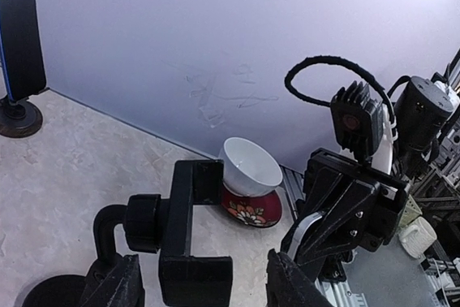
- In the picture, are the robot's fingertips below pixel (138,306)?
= no
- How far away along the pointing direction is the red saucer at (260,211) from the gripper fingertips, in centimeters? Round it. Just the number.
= 31
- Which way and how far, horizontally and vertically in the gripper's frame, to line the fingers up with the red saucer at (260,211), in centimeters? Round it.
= right by 11, then down by 26
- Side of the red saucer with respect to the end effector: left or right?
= right
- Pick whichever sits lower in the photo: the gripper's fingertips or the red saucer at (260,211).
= the gripper's fingertips
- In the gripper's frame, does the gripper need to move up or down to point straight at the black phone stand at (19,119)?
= down
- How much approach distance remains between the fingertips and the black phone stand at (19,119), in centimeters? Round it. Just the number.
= 28
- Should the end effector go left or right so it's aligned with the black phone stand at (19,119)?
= left
